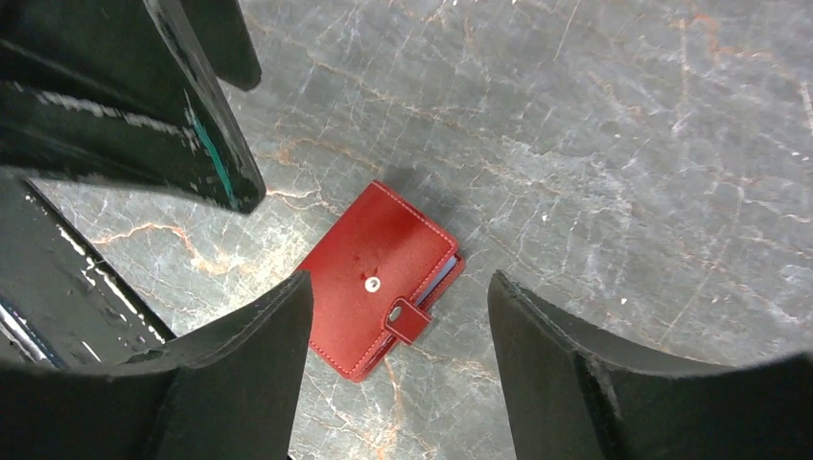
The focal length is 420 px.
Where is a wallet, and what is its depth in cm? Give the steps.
Location: (382, 264)
Edges: (315, 351), (428, 219)
Apparent size = √((428 − 315)² + (351 − 219)²) = 174 px
Physical size ≈ 10.2 cm
Distance from the camera = focal length × physical size ÷ apparent size = 420 × 10.2 ÷ 174 = 24.6 cm
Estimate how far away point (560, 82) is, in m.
0.28
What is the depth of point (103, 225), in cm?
28.5
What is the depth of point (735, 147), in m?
0.27
